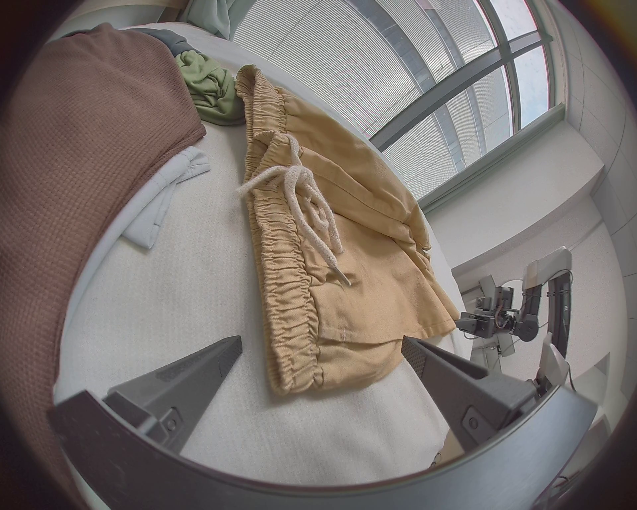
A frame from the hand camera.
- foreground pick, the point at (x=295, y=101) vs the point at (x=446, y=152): The point at (x=295, y=101)
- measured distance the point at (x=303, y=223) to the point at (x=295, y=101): 4.8 inches
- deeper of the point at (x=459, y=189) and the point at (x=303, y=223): The point at (x=459, y=189)
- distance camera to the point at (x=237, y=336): 3.0 inches
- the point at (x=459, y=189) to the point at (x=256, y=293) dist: 89.5 inches
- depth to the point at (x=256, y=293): 3.8 inches
